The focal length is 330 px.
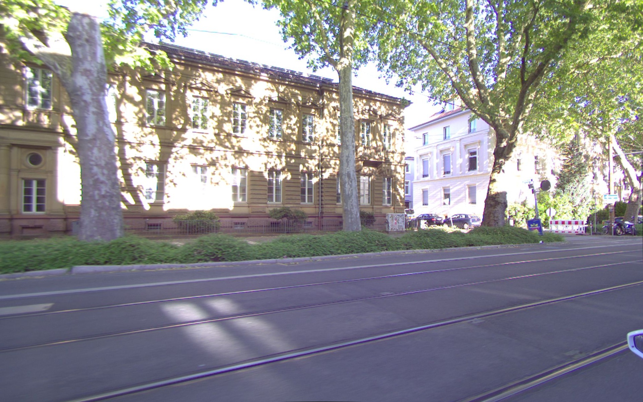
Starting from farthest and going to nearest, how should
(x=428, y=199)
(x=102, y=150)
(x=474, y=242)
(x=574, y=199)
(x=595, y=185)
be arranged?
(x=595, y=185), (x=428, y=199), (x=574, y=199), (x=474, y=242), (x=102, y=150)

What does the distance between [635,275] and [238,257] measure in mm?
10004

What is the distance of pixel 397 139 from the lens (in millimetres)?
27714

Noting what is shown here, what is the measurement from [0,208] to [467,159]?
38.3 metres

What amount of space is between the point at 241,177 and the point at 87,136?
54.7 feet

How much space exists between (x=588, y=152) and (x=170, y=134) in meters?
52.4

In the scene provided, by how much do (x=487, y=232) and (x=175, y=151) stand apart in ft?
59.7

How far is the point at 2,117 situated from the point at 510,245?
81.1ft

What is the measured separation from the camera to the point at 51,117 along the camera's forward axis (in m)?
16.5

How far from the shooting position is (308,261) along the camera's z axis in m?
9.97

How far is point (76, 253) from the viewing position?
8.25 m

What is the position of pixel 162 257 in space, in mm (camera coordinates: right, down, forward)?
(-4483, 1448, 9149)

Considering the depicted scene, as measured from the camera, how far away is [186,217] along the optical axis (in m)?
17.5

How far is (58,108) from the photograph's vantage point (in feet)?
54.5

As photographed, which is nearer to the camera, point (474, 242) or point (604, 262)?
point (604, 262)

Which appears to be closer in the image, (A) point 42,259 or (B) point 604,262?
(A) point 42,259

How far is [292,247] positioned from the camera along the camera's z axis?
36.5ft

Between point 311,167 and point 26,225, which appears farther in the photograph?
point 311,167

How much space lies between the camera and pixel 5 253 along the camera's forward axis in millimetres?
7699

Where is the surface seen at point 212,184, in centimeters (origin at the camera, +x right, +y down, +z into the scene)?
(-706, -114, 2083)

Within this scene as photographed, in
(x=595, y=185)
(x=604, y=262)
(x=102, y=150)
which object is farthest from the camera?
(x=595, y=185)

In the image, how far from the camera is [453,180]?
38231 millimetres

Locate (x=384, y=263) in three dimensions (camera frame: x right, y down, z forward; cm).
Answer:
(174, 164, 943)
